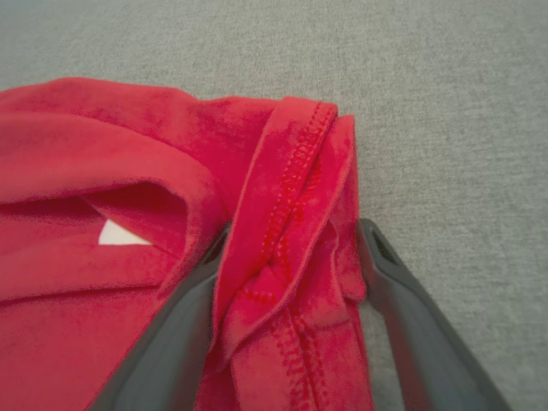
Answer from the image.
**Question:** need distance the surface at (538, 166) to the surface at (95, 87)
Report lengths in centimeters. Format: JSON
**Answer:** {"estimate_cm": 17.6}

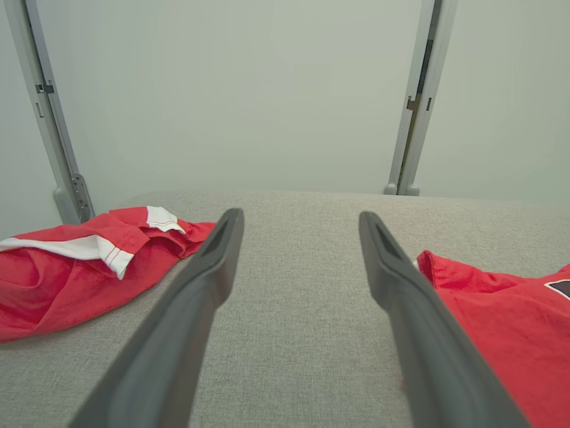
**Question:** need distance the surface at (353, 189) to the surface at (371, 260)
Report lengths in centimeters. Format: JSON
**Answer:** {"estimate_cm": 84.5}

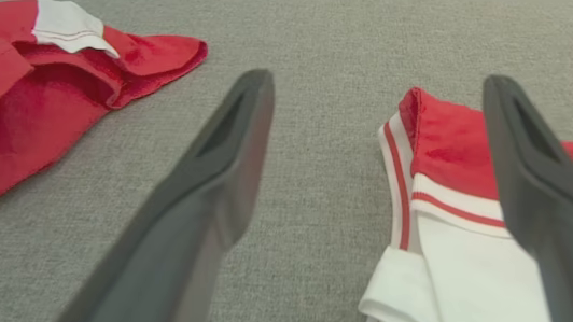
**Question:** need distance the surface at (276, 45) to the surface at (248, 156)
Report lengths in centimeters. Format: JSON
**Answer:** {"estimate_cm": 27.1}

